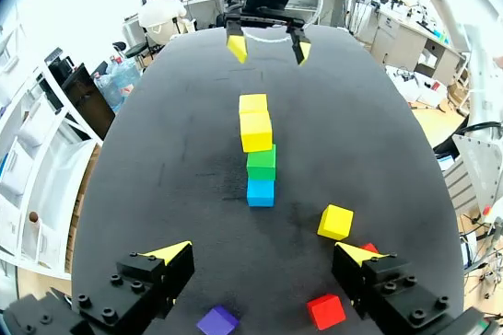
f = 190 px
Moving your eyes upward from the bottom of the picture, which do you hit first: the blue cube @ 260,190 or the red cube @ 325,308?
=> the red cube
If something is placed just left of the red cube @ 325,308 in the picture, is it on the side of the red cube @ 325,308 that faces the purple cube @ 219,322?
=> yes
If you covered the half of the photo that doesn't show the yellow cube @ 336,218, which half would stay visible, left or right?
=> right
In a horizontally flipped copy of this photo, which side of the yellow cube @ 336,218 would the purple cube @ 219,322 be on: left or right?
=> right
